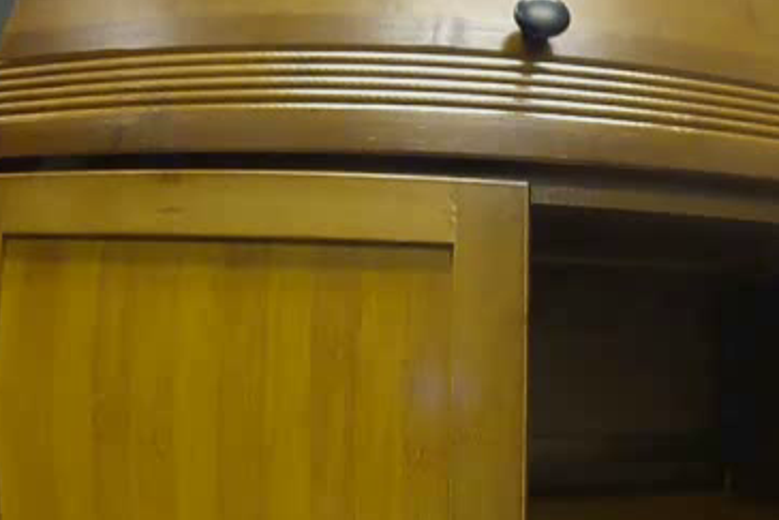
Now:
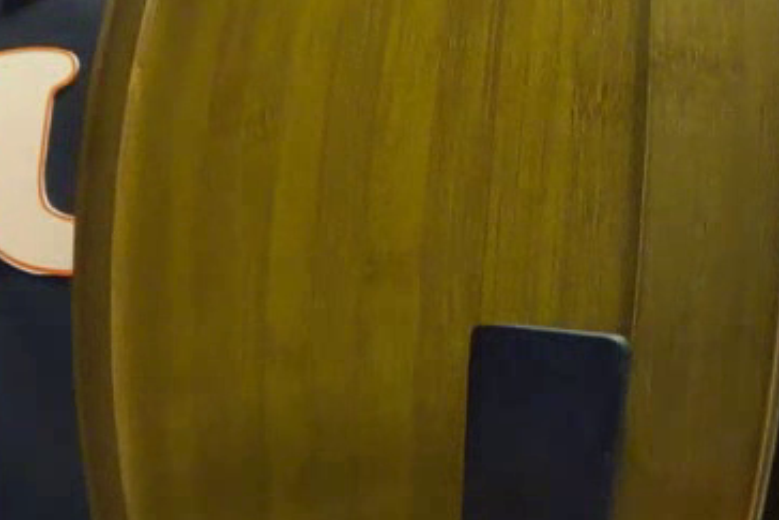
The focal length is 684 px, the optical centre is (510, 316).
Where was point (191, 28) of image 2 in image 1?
[86, 313]
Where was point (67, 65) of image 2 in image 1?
hidden
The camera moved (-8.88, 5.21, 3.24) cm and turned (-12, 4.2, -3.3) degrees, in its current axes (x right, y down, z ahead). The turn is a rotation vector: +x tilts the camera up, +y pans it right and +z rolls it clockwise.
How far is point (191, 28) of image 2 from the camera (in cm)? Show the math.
Same point in image 1: (86, 313)
Lens distortion: too large to triangulate
Estimated depth ≈ 20.8 cm
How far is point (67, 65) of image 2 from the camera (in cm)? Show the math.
Same point in image 1: hidden, so can't triangulate
Estimated depth ≈ 61.4 cm
